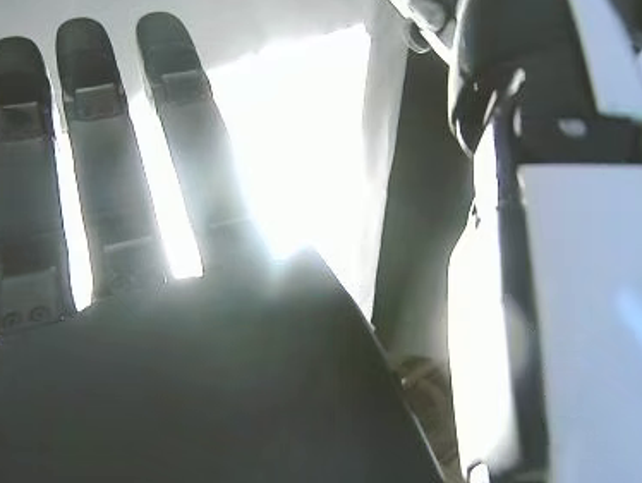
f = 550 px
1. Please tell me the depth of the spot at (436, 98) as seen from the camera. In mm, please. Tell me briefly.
It's about 876mm away.
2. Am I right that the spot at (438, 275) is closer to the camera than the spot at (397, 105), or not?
nope
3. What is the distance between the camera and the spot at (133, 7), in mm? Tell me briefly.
It's 526mm away.
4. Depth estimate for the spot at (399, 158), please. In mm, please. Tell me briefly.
Estimated at 936mm.
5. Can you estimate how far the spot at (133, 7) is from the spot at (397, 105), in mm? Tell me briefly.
That's roughly 462mm.
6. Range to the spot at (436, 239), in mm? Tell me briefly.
The camera is 1043mm from the spot at (436, 239).
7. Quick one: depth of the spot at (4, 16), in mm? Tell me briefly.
Somewhere near 453mm.
